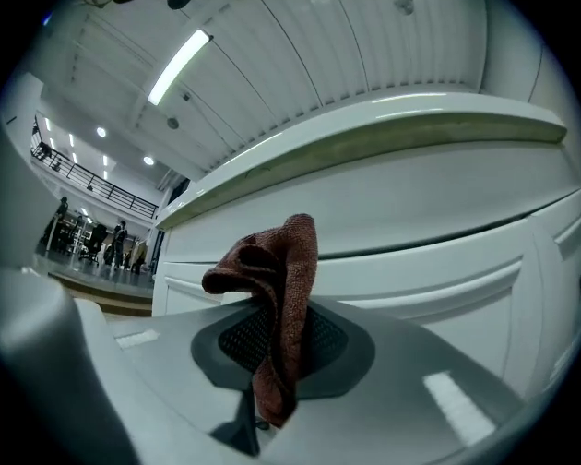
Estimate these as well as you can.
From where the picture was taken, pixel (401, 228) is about 9.4 centimeters away.
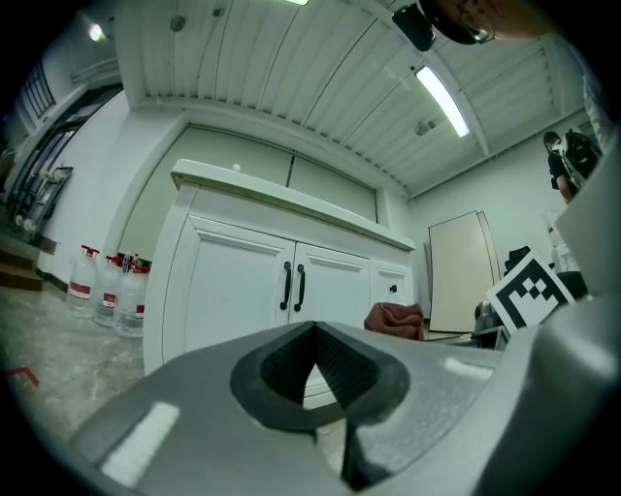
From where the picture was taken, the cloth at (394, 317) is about 13.6 centimeters away.
